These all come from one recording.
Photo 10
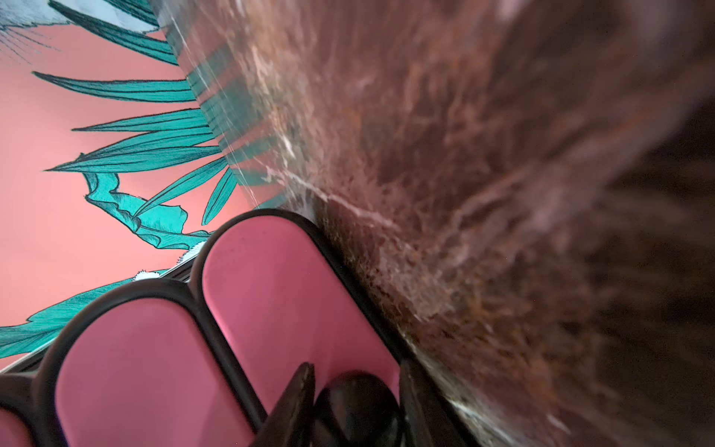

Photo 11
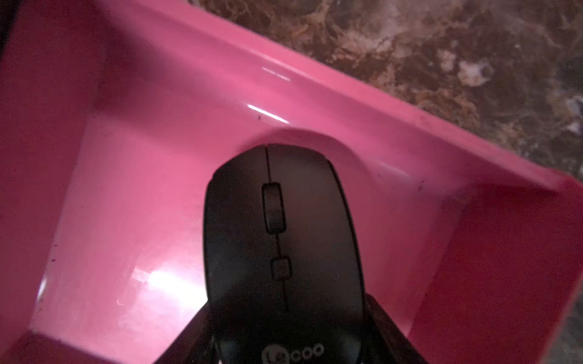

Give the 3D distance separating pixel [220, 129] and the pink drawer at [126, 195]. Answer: 0.053 m.
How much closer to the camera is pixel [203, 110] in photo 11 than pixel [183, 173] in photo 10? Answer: 0.320 m.
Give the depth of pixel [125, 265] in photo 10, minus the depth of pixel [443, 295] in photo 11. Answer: 0.405 m.
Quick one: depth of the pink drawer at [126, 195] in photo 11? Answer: 0.096 m.
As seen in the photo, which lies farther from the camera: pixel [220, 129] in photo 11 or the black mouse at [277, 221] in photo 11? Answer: Pixel [220, 129] in photo 11.
